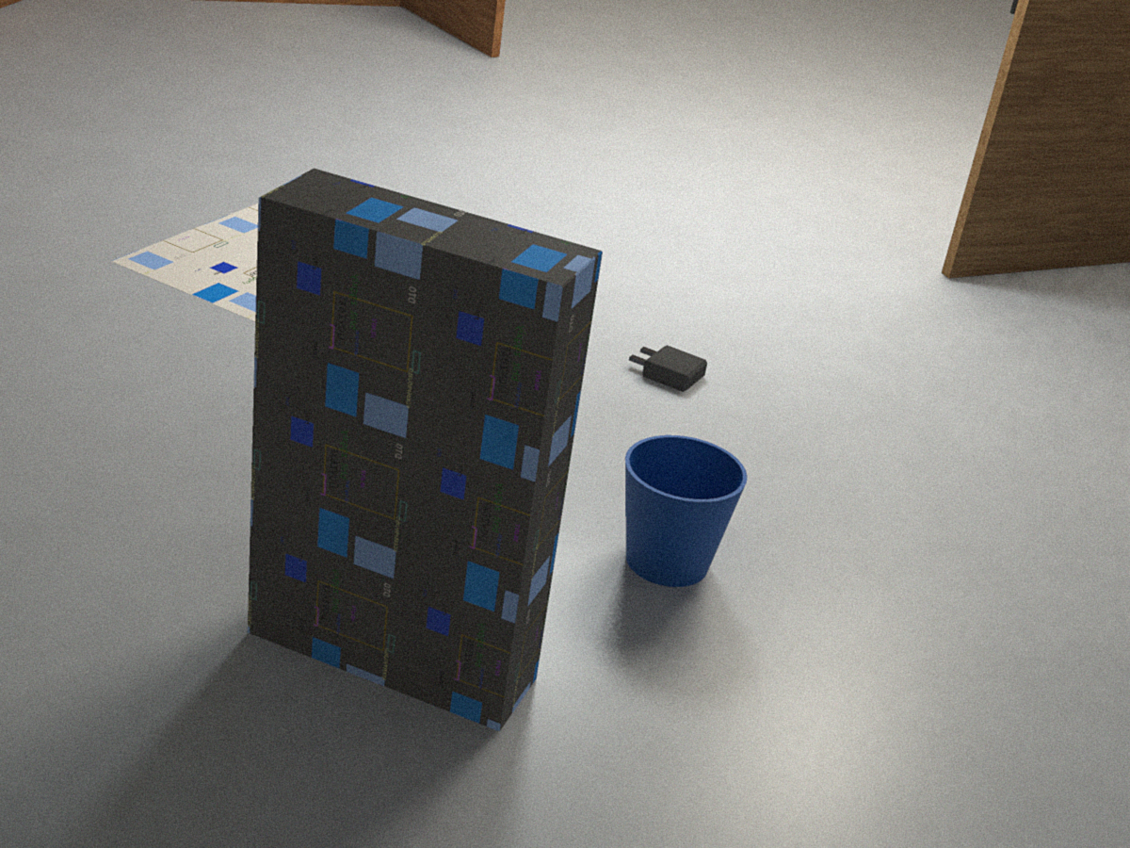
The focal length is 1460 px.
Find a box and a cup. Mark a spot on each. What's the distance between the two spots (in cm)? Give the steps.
Box: pixel (411, 437), depth ≈ 82.5 cm
Cup: pixel (672, 523), depth ≈ 101.3 cm
Offset in the image plane ≈ 17.3 cm
Depth offset = 101.3 − 82.5 = 18.8 cm
Distance = √(offset in the image plane² + depth offset²) = √(17.3² + 18.8²) = 25.5 cm
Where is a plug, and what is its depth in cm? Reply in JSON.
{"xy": [671, 366], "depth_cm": 131.0}
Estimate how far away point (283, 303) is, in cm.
82.0
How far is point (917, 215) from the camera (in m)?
1.782
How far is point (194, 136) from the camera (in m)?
1.695
